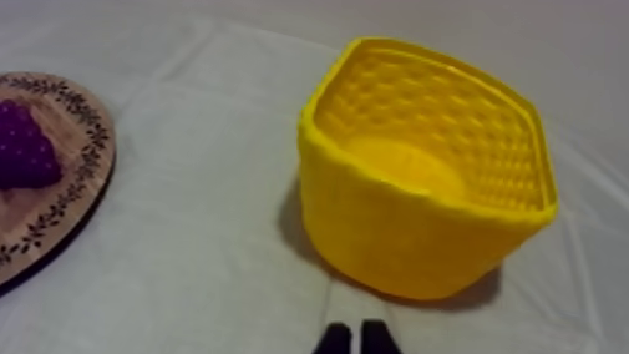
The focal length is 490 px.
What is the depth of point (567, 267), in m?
0.429
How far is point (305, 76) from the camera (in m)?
0.532
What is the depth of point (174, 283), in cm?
30.1
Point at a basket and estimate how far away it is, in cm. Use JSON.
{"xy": [404, 239], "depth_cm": 29.3}
